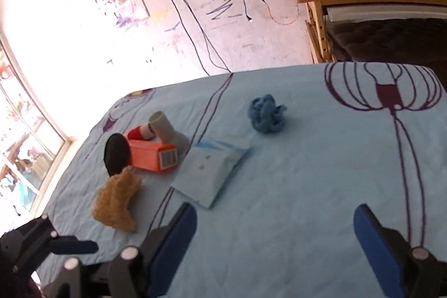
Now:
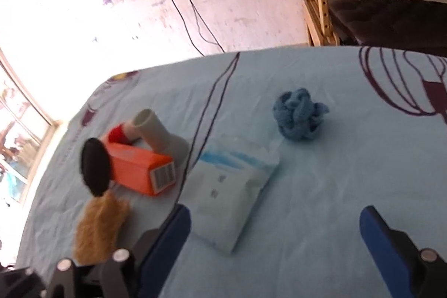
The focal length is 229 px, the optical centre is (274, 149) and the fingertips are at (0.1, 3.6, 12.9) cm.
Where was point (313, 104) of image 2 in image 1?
[276, 106]
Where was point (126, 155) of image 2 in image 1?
[141, 145]
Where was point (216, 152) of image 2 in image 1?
[207, 141]
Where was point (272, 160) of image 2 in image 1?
[244, 145]
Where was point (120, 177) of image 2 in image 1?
[135, 161]
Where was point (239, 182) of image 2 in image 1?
[219, 159]
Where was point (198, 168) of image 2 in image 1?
[192, 152]
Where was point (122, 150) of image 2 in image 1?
[138, 143]
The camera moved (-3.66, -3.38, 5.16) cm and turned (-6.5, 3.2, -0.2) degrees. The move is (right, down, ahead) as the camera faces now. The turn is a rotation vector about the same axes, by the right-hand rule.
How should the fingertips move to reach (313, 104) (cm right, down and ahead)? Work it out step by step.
Match in image 1: (276, 106)
Lens distortion: small
Without the rotation = (276, 106) rotated by (6.5, -3.2, 0.2) degrees = (263, 78)
Shift in x = 263 - 313 = -50 px
Pixels from centre = 263 - 274 = -11 px
Depth = (focal length * move right - pixels from centre * move ahead) / shift = (229 * (-3.66) - (-11) * 5.16) / (-50) = (-838.14 - (-56.76)) / (-50) = -781.38 / (-50) = 15.6 cm
Right of the camera = (x - centre x) * depth / focal length = (313 - 274) * 15.6 / 229 = 2.7 cm
Down from the camera = (y - centre y) * depth / focal length = (104 - 149) * 15.6 / 229 = -3.1 cm
From the fingertips = (right, down, depth) - fingertips = (2.7, -3.1, 15.6) - (0.1, 3.6, 12.9) = (2.6, -6.7, 2.7) cm
Between the fingers? no
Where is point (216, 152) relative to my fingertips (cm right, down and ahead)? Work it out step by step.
Match in image 1: (207, 141)
Lens distortion: small
Without the rotation = (207, 141) rotated by (6.5, -3.2, 0.2) degrees = (192, 114)
Shift in y = 114 - 152 = -38 px
Pixels from centre = 114 - 149 = -35 px
Depth = (focal length * move down - pixels from centre * move ahead) / shift = (229 * (-3.38) - (-35) * 5.16) / (-38) = (-774.02 - (-180.6)) / (-38) = -593.42 / (-38) = 15.6 cm
Right of the camera = (x - centre x) * depth / focal length = (216 - 274) * 15.6 / 229 = -4.0 cm
Down from the camera = (y - centre y) * depth / focal length = (152 - 149) * 15.6 / 229 = 0.2 cm
From the fingertips = (right, down, depth) - fingertips = (-4.0, 0.2, 15.6) - (0.1, 3.6, 12.9) = (-4.1, -3.4, 2.7) cm
Between the fingers? no
